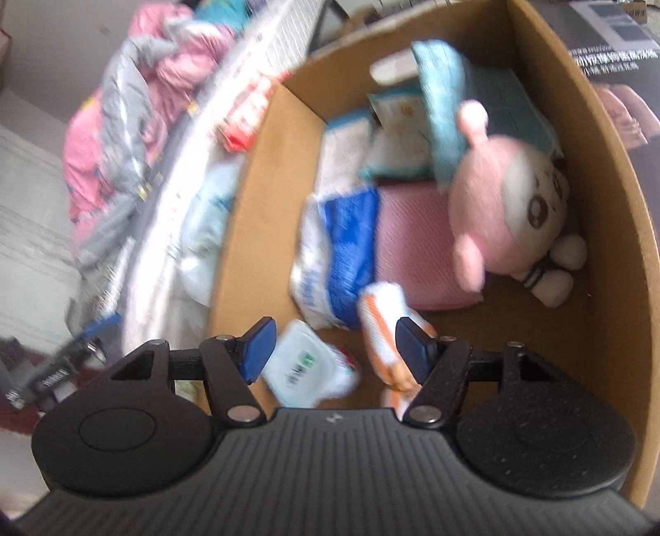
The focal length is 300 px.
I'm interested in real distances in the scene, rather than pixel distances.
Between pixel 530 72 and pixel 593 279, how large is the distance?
20.2 centimetres

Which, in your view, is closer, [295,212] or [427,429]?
[427,429]

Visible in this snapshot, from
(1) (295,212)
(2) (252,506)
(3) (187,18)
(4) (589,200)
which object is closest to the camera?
(2) (252,506)

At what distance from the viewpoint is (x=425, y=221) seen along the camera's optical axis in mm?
247

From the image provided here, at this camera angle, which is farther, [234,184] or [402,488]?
[234,184]

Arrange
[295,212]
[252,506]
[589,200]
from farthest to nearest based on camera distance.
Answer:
1. [295,212]
2. [589,200]
3. [252,506]

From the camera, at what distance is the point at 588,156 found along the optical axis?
0.14 metres

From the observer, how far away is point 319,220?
0.30 m

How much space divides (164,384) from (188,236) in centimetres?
31.3

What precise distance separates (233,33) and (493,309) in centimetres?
137.5

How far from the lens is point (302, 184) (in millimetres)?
339

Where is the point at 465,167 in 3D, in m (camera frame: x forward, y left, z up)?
(0.188, -0.086, 0.057)

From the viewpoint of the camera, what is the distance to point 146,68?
86.3 centimetres

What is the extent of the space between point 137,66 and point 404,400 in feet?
4.10

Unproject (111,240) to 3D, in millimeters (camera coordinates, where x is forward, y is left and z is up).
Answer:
(1021, 916, 46)

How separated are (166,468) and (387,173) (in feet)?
0.95

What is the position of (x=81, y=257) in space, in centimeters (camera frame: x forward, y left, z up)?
(102.4, 112.2, -2.1)

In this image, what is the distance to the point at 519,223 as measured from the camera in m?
0.16

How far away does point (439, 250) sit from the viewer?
0.762 ft

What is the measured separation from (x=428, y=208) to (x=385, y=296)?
8.4 centimetres

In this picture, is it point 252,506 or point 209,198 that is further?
point 209,198

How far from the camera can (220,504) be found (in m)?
0.03

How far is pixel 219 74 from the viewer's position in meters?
0.86
